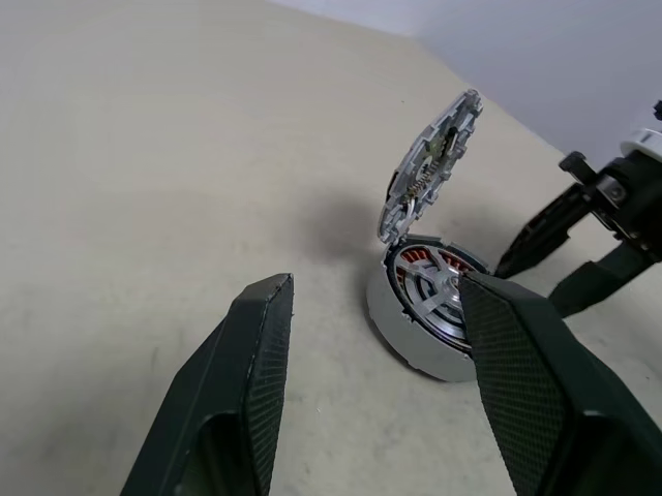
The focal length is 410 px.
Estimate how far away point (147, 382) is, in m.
0.168
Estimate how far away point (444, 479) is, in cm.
18.5
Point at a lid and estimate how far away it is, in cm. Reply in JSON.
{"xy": [424, 169], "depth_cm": 22.4}
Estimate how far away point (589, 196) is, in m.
0.232
